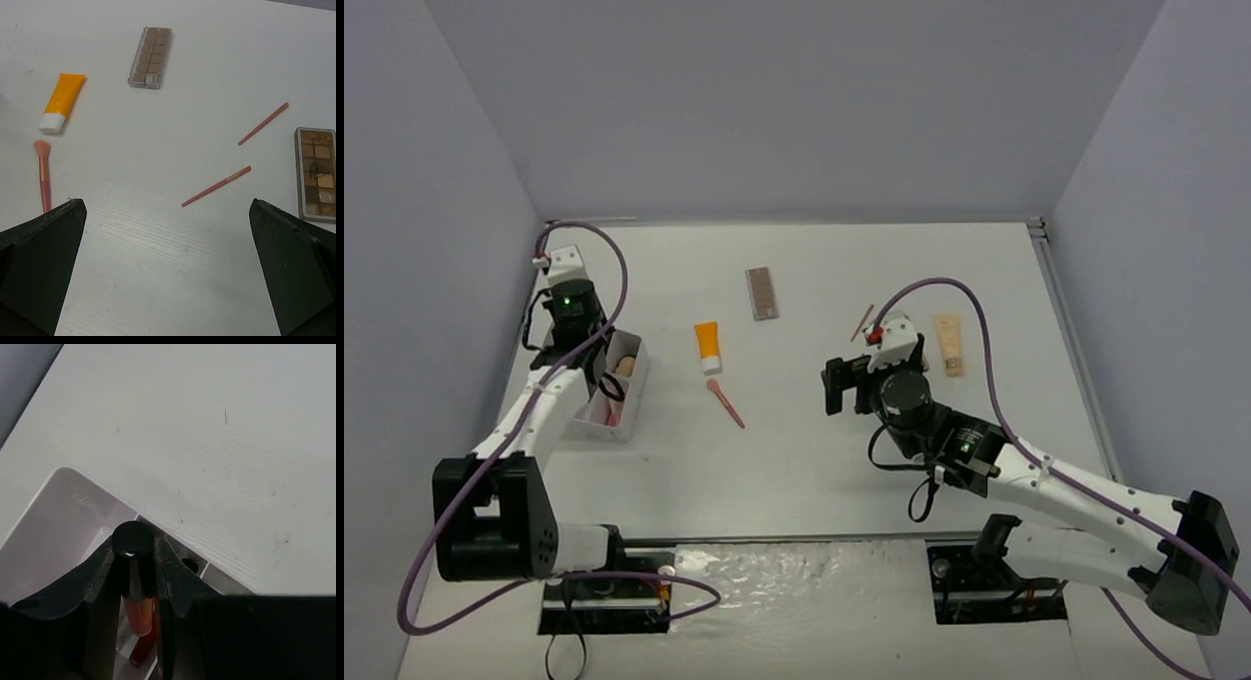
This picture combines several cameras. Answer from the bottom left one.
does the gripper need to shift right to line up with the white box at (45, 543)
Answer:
No.
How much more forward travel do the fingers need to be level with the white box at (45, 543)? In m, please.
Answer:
0.026 m.
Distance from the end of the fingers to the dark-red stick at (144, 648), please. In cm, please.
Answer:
13.4 cm.
